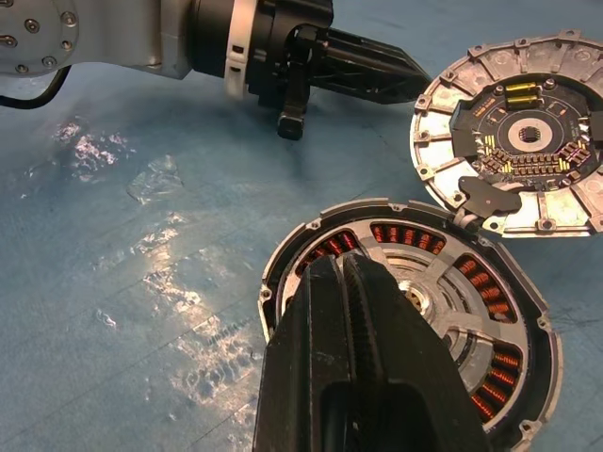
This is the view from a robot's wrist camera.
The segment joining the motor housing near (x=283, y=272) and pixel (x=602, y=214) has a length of 0.116 metres.
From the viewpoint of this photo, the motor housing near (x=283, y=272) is 0.134 metres away.
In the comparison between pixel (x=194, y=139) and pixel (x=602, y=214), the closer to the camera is pixel (x=602, y=214).
